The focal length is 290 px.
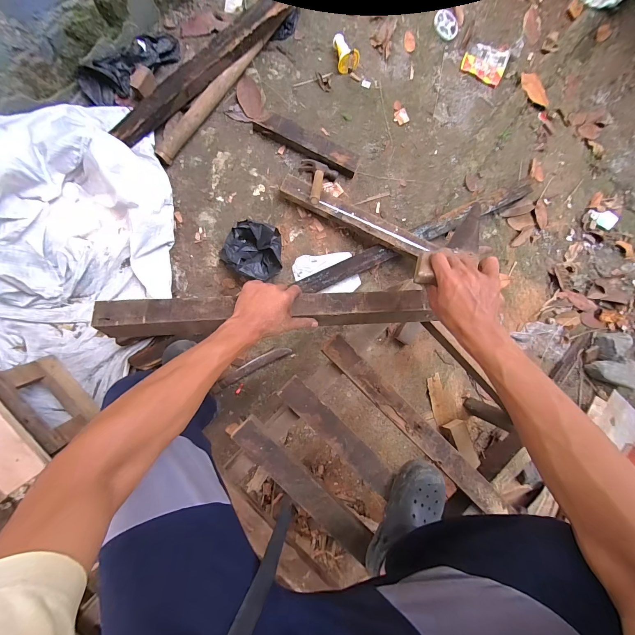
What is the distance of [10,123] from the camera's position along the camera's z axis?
71.2 cm

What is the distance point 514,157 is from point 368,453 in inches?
43.71

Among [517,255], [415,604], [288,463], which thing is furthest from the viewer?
[517,255]

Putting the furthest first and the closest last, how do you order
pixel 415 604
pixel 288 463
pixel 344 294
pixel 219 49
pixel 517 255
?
pixel 517 255
pixel 219 49
pixel 288 463
pixel 344 294
pixel 415 604

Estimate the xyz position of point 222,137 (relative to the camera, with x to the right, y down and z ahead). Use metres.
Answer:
(-0.305, -0.579, 0.930)

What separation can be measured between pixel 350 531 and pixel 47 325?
1.00 meters

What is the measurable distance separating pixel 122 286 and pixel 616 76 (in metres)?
1.88

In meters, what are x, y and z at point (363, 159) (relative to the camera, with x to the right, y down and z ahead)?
(0.154, -0.533, 0.975)

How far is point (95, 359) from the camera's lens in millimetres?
868

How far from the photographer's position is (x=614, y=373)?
1023 millimetres

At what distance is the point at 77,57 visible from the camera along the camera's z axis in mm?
808

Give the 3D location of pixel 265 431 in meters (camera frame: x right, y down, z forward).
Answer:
(-0.117, 0.259, 0.654)

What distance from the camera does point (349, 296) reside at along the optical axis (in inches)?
20.55

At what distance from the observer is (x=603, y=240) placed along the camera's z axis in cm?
105.9

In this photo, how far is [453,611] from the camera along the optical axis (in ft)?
0.98

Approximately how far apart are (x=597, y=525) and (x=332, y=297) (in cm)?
40.4

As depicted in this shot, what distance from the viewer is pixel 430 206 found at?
1005mm

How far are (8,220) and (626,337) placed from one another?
76.73 inches

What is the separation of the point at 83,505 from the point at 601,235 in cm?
153.7

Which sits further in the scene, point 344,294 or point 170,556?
point 344,294

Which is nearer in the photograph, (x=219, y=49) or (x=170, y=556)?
(x=170, y=556)

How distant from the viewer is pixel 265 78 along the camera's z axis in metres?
0.94

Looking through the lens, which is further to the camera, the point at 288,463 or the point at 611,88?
the point at 611,88
